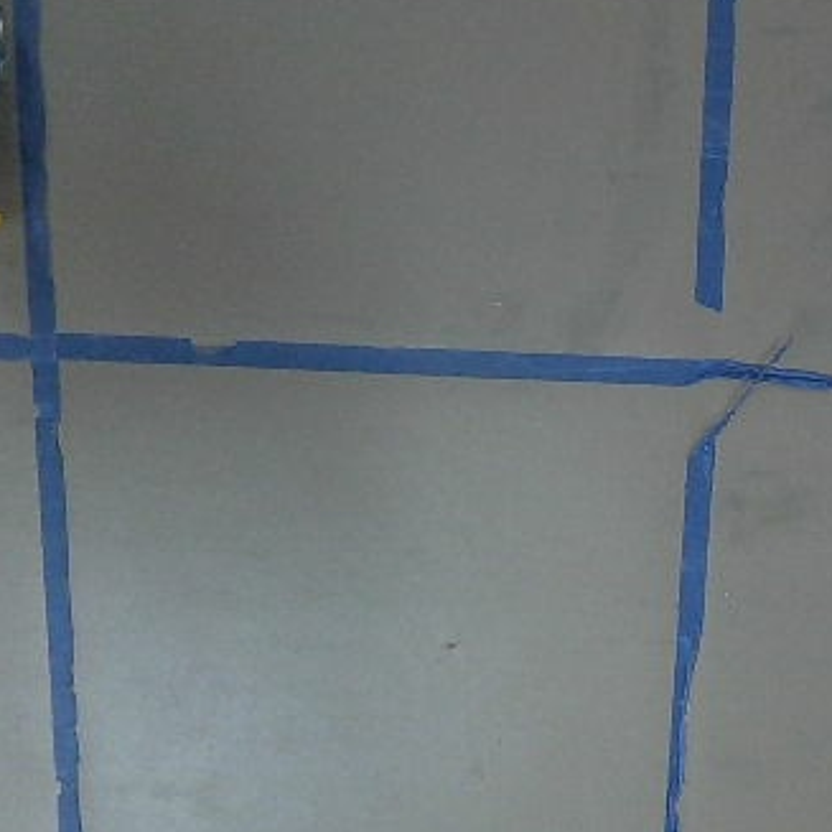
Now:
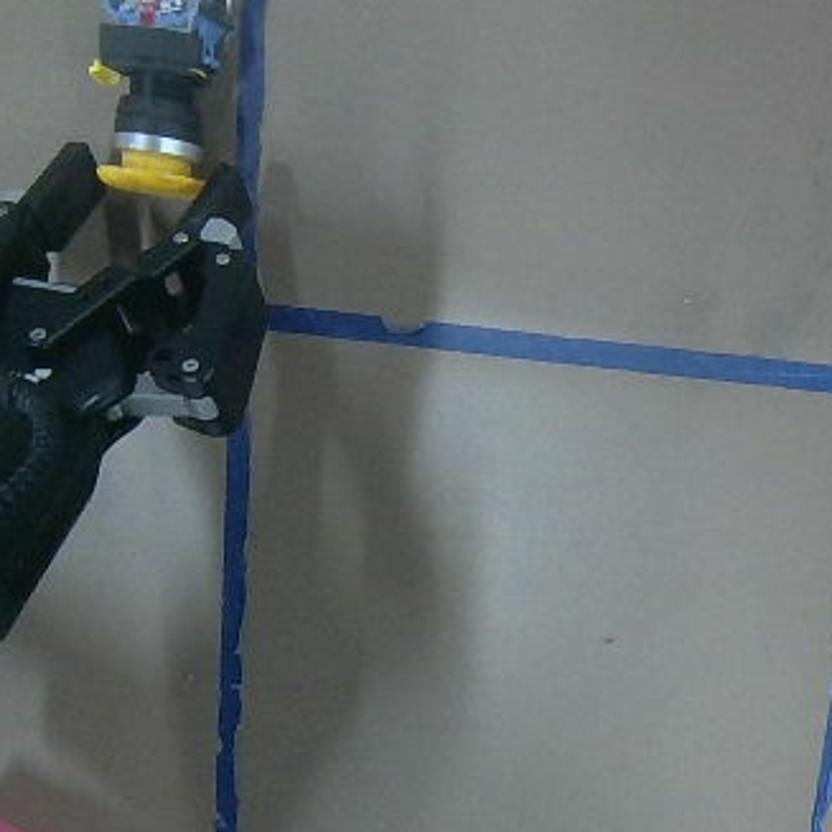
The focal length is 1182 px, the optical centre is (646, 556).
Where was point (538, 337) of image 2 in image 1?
[350, 348]
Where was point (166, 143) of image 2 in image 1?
out of view
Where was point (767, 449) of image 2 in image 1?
[588, 444]
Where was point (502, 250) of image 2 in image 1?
[306, 264]
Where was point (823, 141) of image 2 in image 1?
[615, 139]
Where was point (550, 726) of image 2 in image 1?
[399, 737]
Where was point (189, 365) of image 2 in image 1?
moved
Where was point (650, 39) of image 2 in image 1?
[436, 46]
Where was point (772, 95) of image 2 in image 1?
[561, 96]
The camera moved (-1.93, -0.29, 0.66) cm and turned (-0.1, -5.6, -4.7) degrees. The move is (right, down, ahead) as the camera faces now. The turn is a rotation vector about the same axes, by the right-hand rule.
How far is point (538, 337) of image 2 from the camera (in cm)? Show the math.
Same point in image 1: (350, 348)
Lens distortion: small
With the camera's turn undone = (350, 348) rotated by (0.1, 5.6, 4.7) degrees = (488, 331)
Parallax in x = 488 - 538 = -50 px
Pixels from centre = 488 - 646 = -158 px
Depth = (focal length * move right - pixels from centre * move ahead) / parallax = (1182 * (-1.93) - (-158) * 0.66) / (-50) = (-2281.26 - (-104.28)) / (-50) = -2176.98 / (-50) = 43.5 cm
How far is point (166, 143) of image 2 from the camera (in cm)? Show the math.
Same point in image 1: out of view, so can't triangulate
Depth by eye ~ 40.8 cm
